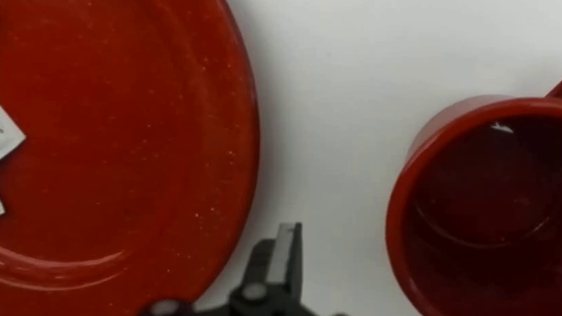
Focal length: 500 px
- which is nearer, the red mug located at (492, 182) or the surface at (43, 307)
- the red mug located at (492, 182)
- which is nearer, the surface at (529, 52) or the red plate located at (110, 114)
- the surface at (529, 52)
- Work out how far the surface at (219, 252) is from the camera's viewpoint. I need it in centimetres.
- 25.4 cm
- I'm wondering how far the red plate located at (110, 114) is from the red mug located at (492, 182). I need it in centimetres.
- 19.9 cm
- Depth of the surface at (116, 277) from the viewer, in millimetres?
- 286 mm
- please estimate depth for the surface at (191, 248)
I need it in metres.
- 0.262 m
